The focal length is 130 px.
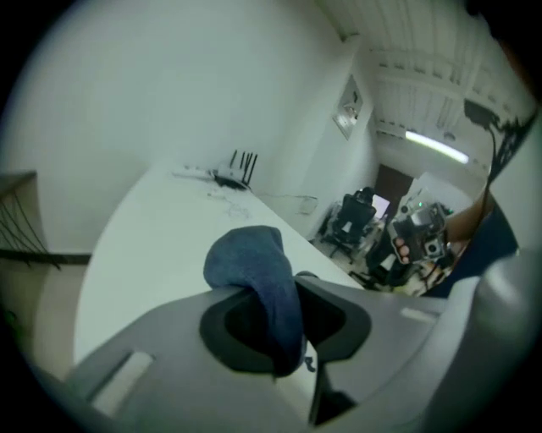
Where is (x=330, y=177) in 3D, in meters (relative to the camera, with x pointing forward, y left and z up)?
(1.359, -0.627, 0.428)

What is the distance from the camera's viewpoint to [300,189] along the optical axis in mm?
1167

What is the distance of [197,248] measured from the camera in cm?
26.4

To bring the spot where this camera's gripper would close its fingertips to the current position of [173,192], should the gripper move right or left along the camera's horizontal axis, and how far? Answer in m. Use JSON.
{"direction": "left", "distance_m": 0.416}

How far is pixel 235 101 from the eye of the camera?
633 mm

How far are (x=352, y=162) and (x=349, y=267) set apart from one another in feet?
5.016

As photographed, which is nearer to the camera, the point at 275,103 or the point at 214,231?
the point at 214,231

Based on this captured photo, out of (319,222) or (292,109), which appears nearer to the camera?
(292,109)

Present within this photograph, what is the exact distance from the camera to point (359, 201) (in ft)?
4.939

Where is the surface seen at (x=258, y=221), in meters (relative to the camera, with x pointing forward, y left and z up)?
(0.492, 0.066, -0.026)

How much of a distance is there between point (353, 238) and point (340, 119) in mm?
1535

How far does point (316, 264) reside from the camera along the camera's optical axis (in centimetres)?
37.3

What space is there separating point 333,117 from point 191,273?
1.399m

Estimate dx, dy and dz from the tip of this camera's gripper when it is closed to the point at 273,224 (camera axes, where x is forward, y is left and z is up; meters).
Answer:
(0.403, 0.015, 0.013)

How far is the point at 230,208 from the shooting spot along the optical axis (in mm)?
493

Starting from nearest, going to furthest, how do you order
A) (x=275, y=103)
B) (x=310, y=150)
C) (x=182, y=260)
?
(x=182, y=260)
(x=275, y=103)
(x=310, y=150)

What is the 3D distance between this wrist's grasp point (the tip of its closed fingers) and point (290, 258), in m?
0.264

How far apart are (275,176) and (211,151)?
59.4 cm

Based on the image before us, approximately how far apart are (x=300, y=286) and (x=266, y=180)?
3.610 feet

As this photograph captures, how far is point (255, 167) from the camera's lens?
993 millimetres

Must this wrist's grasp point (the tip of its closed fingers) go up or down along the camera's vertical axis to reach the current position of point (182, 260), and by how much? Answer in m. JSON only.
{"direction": "down", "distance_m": 0.040}

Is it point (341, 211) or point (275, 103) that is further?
point (341, 211)

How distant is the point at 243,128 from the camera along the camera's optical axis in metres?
0.775

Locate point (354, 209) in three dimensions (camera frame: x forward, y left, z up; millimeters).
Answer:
(1569, -1065, 71)

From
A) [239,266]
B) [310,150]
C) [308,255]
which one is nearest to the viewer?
[239,266]

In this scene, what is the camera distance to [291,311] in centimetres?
8.1

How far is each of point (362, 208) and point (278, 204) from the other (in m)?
1.136
